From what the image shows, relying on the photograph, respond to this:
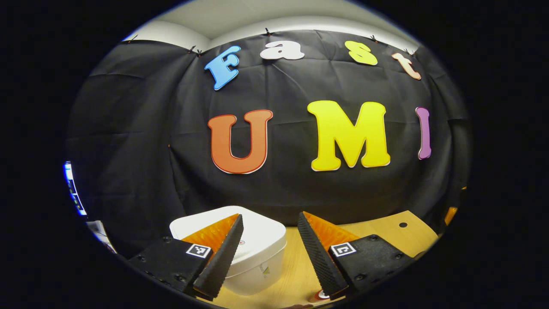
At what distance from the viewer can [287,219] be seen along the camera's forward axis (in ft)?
1.710

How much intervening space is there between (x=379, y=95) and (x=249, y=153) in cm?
62.0

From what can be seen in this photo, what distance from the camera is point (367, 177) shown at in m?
0.423

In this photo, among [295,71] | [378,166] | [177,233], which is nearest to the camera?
[177,233]

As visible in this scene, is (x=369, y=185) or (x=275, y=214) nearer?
(x=369, y=185)

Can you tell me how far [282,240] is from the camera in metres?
0.201

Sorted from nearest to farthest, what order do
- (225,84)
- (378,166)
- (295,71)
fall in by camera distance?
(378,166) → (295,71) → (225,84)

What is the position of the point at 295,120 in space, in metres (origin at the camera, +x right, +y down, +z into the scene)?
(0.079, -0.155, 0.477)

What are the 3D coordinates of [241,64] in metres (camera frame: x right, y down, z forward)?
(-0.165, -0.543, 0.532)

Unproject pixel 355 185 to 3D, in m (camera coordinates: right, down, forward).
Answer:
(0.304, 0.115, 0.437)

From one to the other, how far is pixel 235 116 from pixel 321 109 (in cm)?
33.9

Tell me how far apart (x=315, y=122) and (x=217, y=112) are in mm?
421

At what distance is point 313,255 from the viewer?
7.7 cm

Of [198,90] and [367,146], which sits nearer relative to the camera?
[367,146]

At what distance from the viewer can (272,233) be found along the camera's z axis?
21.0 cm

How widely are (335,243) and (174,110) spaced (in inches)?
34.54

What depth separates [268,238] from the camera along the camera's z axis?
0.194m

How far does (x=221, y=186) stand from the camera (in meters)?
0.546

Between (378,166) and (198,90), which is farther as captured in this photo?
(198,90)

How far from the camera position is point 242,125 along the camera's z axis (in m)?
0.522

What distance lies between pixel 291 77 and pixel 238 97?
0.245m

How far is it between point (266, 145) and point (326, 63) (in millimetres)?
506

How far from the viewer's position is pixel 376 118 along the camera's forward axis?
400mm
